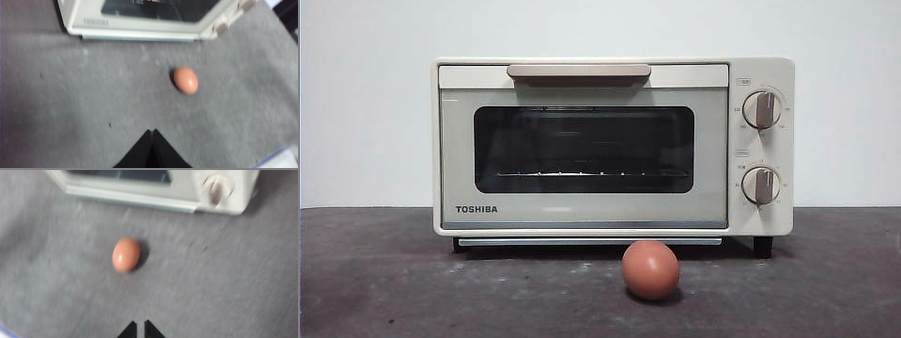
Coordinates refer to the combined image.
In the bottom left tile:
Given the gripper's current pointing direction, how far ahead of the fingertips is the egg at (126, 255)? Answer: That'd be 240 mm.
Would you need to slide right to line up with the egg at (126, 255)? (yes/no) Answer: No.
